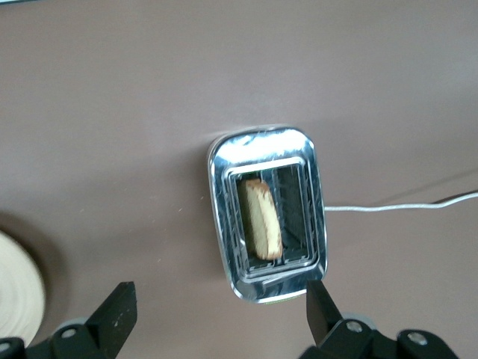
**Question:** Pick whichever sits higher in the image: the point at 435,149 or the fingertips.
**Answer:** In the image, the point at 435,149 appears higher than the fingertips.

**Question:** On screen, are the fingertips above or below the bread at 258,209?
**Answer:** The fingertips appear below the bread at 258,209 in the photo.

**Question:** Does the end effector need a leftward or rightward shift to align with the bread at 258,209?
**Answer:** Hmm, right.

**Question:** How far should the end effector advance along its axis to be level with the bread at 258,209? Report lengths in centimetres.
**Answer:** 20.6 cm forward.

